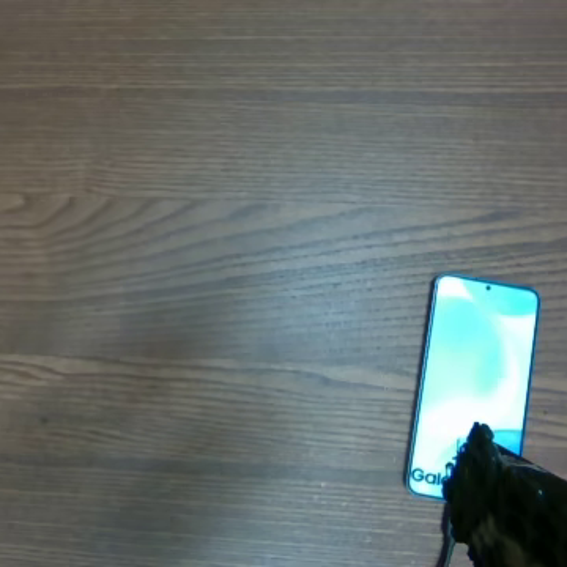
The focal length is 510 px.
Relative to the gripper, the phone at (x=484, y=312) is on the right.
Depth-wise, along the approach, the phone at (x=484, y=312) lies in front of the fingers by 10 inches.
